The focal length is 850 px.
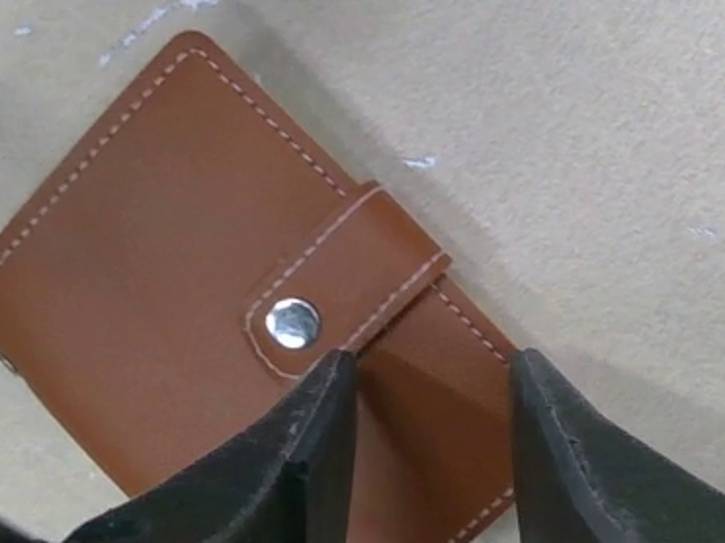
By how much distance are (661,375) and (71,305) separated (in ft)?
0.378

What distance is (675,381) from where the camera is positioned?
157 millimetres

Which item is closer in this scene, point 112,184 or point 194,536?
point 194,536

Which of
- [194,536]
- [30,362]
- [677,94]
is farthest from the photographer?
[30,362]

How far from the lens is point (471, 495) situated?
0.159 metres

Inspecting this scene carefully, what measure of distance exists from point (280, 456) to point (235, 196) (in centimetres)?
7.5

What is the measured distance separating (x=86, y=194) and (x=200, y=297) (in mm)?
30

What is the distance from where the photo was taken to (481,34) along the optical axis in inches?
6.31

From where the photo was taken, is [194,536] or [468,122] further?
[468,122]

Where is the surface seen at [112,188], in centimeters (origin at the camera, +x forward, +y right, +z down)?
(16.7, -4.7, -1.6)

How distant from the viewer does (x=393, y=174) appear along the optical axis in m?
0.168

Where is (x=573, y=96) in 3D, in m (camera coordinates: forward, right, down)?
(0.157, 0.040, -0.033)

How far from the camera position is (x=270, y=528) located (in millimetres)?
78

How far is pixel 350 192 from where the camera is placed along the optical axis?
156 mm

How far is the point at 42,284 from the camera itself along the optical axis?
6.77 inches

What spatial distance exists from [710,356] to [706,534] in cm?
9.4

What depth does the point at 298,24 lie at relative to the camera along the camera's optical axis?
0.169 meters

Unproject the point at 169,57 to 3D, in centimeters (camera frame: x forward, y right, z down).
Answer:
(16.2, -3.6, -4.0)

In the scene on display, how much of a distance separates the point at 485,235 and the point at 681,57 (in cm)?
4.9

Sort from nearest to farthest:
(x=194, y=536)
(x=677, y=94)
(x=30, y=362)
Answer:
(x=194, y=536), (x=677, y=94), (x=30, y=362)

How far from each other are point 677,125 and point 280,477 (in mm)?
103

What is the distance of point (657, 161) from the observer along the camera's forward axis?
0.505ft

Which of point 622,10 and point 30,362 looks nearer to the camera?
point 622,10
